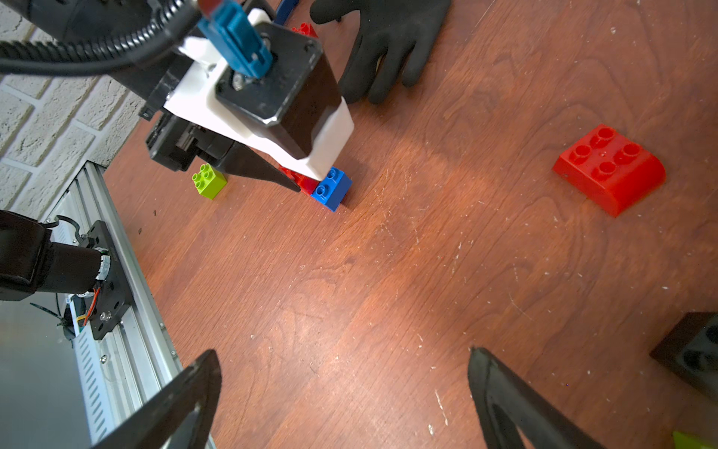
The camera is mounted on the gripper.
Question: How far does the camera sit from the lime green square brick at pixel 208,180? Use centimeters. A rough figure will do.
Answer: 32cm

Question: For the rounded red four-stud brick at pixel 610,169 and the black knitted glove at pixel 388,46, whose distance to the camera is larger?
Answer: the black knitted glove

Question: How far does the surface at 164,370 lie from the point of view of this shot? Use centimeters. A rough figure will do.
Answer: 28cm

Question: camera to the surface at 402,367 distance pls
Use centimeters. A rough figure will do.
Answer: 19cm

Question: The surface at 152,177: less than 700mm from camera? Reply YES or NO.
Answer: YES

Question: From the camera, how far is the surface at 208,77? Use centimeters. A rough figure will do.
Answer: 10cm

